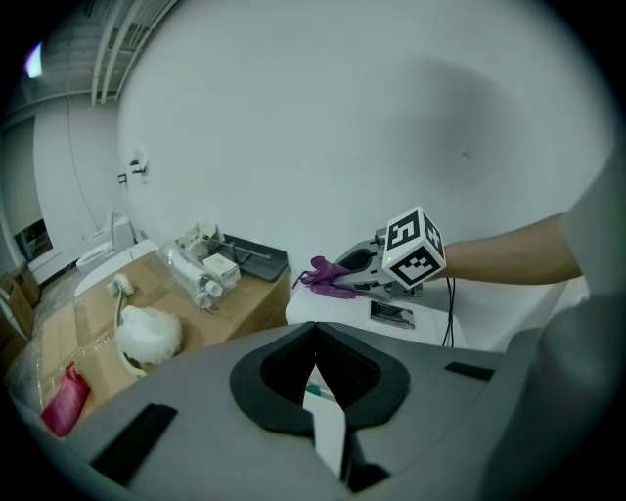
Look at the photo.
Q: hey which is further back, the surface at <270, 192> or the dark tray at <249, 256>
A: That's the dark tray at <249, 256>.
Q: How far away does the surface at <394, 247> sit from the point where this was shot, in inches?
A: 7.1in.
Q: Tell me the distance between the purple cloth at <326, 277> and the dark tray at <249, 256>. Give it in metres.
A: It's about 0.333m.
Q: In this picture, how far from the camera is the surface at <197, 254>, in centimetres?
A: 45.1cm or so.
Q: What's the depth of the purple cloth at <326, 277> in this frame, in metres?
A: The camera is 0.281m from the purple cloth at <326, 277>.
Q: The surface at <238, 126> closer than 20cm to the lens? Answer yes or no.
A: no
